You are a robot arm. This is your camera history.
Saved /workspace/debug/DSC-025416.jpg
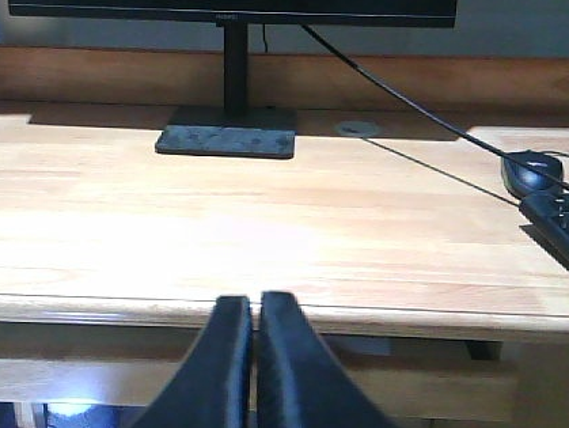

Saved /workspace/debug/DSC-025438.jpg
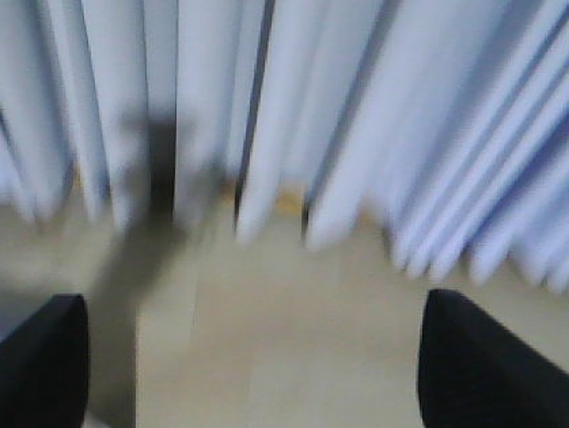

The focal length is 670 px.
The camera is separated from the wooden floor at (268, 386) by 107.2cm.
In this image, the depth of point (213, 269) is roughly 114.7cm.
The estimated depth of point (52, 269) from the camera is 111.0cm.
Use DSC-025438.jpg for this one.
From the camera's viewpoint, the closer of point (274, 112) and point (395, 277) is point (274, 112).
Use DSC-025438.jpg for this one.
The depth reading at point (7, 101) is 89.0cm.
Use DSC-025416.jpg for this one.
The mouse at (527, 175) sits 73.7cm from the camera.
